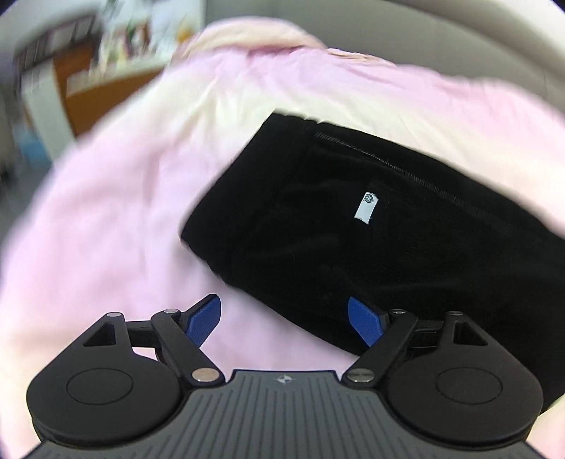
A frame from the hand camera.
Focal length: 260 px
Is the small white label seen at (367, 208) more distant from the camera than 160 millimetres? Yes
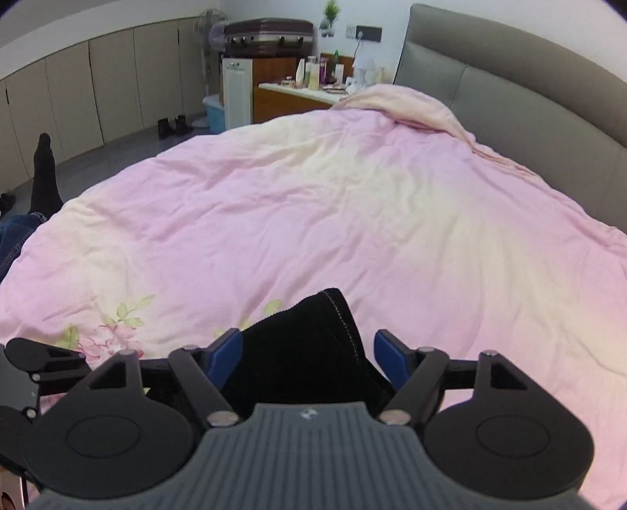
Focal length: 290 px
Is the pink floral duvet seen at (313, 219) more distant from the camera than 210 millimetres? Yes
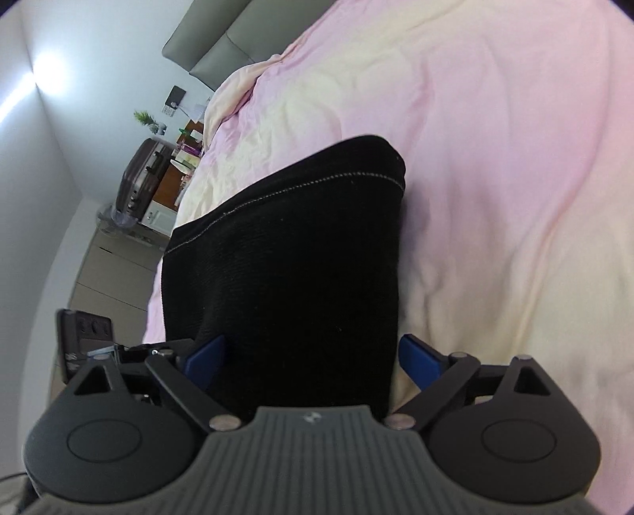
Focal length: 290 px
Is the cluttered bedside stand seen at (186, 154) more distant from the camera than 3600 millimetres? No
